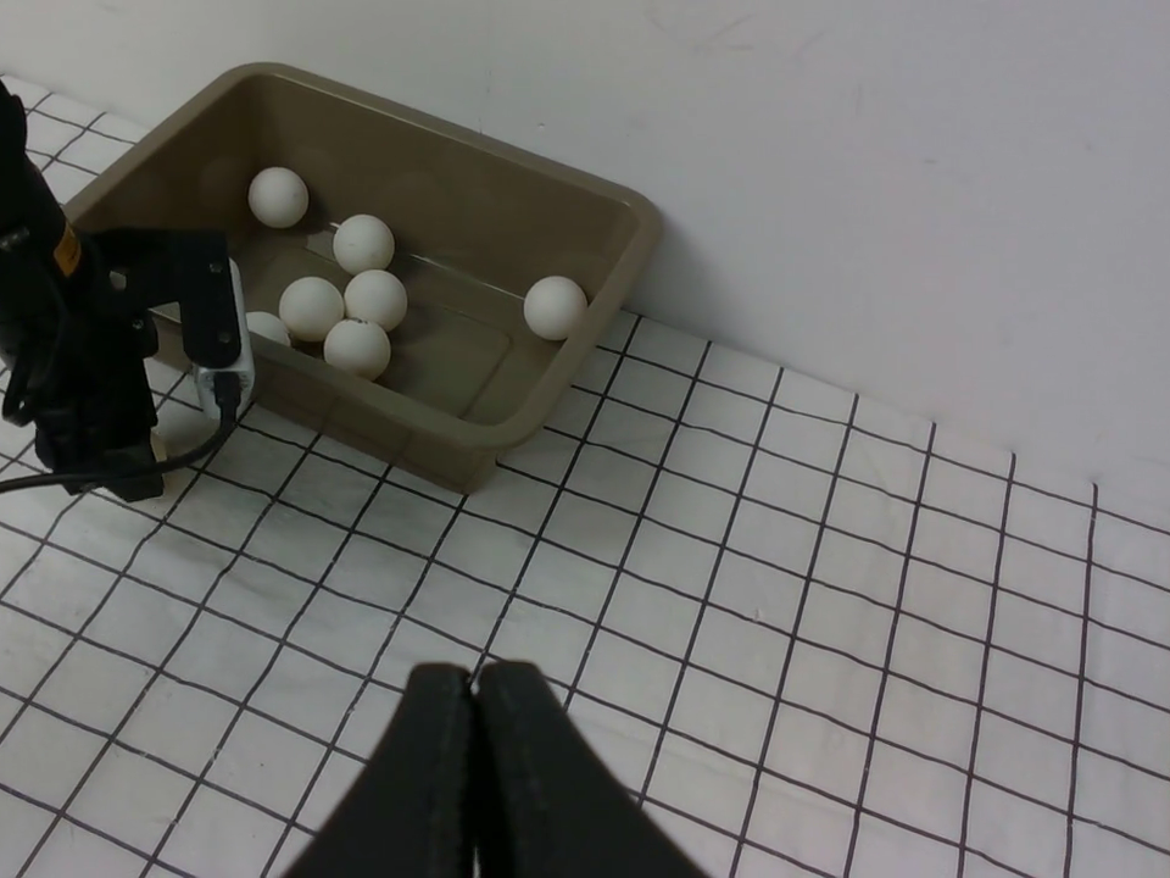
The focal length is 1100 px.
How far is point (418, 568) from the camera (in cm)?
59.8
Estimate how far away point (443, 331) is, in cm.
71.1
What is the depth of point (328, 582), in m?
0.59
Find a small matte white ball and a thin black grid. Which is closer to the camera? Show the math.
Small matte white ball: at (362, 239), depth: about 70.8 cm
Thin black grid: at (439, 498), depth: about 62.8 cm
Comparison: 62.8 < 70.8
Closer: thin black grid
